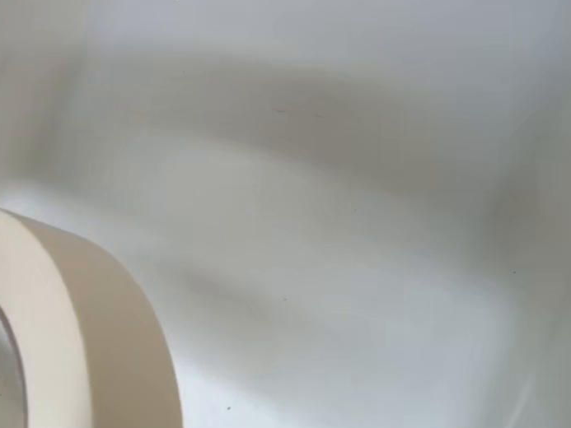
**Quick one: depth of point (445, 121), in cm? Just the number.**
32

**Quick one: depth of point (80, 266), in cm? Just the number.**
13

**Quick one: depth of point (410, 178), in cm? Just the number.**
31

